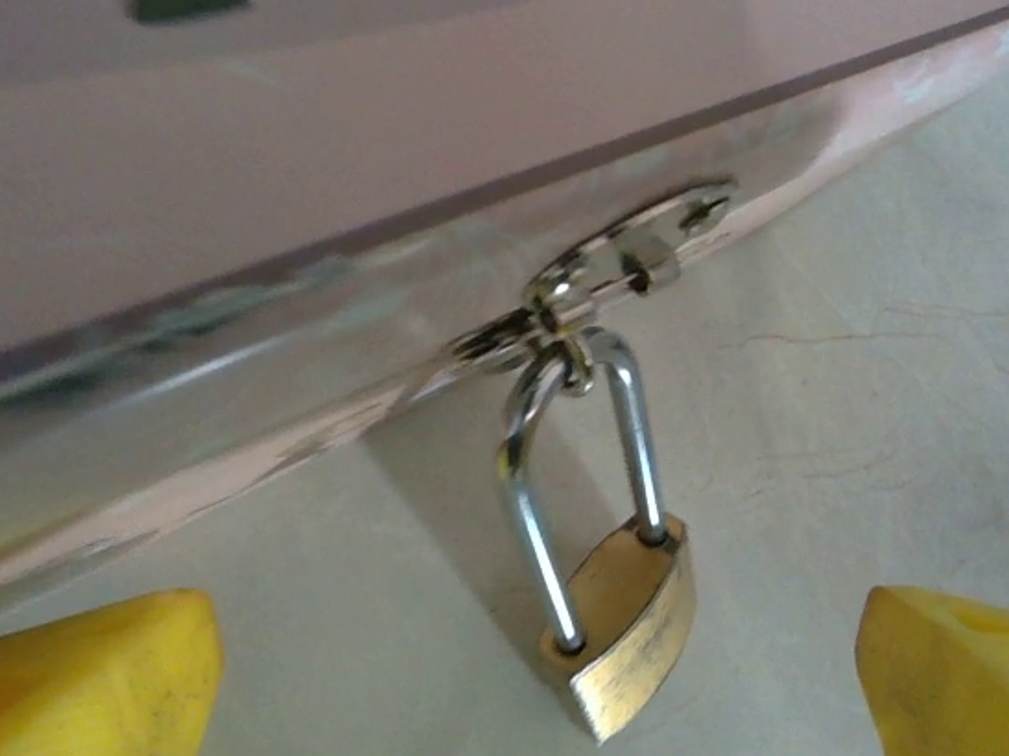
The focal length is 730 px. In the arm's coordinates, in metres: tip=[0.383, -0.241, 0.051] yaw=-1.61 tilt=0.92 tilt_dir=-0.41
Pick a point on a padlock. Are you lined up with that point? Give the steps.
Padlock: at (626, 620)
Spot straight below the gripper: (461, 634)
Offset right in the picture ≈ 0.022 m
Offset up in the picture ≈ 0.002 m
Picture right, in the arm's axes = (cos(yaw), sin(yaw)) = (cos(-1.61), sin(-1.61)) = (-0.039, -0.999)
Picture up, in the arm's axes = (-sin(yaw), cos(yaw)) = (0.999, -0.039)
Move = offset right × picture right + offset up × picture up = 0.022 × (-0.039, -0.999) + 0.002 × (0.999, -0.039) = (0.001, -0.022) m
New position = tip + move = (0.383, -0.241) + (0.001, -0.022) = (0.384, -0.263) m
Distance to move = √(0.001² + (-0.022)²) = 0.022 m
Lined up (within 0.02 m)? 0.022 ≥ 0.02, so no
